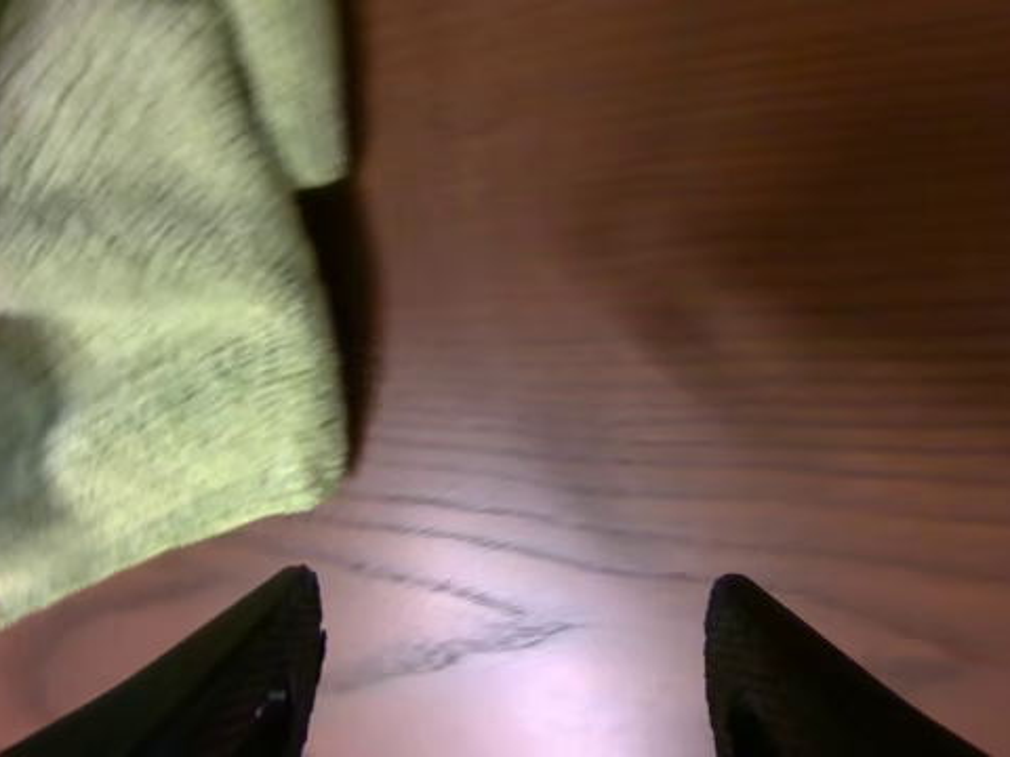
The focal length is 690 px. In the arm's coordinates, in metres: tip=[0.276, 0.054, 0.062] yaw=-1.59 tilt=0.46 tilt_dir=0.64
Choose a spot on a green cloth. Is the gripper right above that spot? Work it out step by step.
Green cloth: at (89, 137)
Going straight down, the gripper lands at: (601, 500)
Gap right in the image ≈ -0.119 m
Gap up in the image ≈ 0.088 m
Image right, in the arm's axes = (cos(yaw), sin(yaw)) = (cos(-1.59), sin(-1.59)) = (-0.019, -1.000)
Image up, in the arm's axes = (-sin(yaw), cos(yaw)) = (1.000, -0.019)
Move = gap right · image right + gap up · image up = -0.119 · (-0.019, -1.000) + 0.088 · (1.000, -0.019) = (0.090, 0.117) m
Goal = tip + move = (0.276, 0.054) + (0.090, 0.117) = (0.366, 0.171) m
Distance to move = √(0.090² + 0.117²) = 0.148 m
Lined up (within 0.02 m)? 0.148 ≥ 0.02, so no
